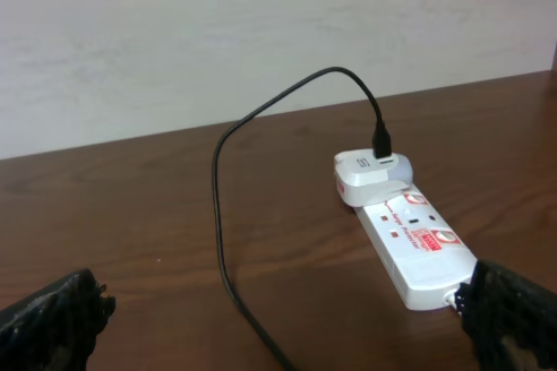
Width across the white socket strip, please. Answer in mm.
Around 63 millimetres, I'd say.
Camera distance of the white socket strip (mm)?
280 millimetres or so.
